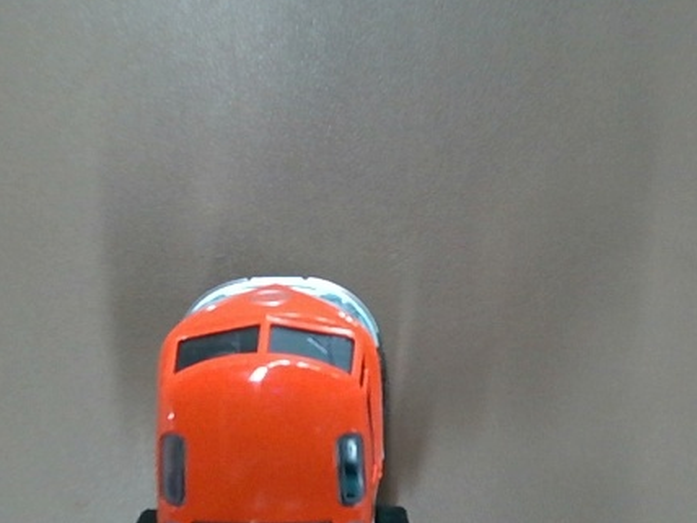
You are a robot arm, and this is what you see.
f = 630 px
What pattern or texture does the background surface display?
Plain, with a faint fine grain
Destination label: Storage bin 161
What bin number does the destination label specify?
Bin 161
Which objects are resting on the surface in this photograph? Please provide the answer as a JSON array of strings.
["orange-red toy vehicle"]
how far apart pixel (569, 282) and pixel (648, 210)
Use centimeters. Answer in a sentence.
They're about 2.7 centimeters apart.
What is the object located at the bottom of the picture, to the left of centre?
An orange-red toy vehicle
Work out how far pixel (246, 507) is from the point at (269, 409). Use centimeters. Answer in a sentence.
It's about 2.0 centimeters.
For pixel (648, 210) and pixel (246, 507), how much farther from the camera is the first, in centimeters? Tell me briefly.
4.3 centimeters, approximately.
Which of these is closer to the viewer: pixel (569, 282) or the point at (269, 409)? Answer in a sentence.
It's the point at (269, 409).
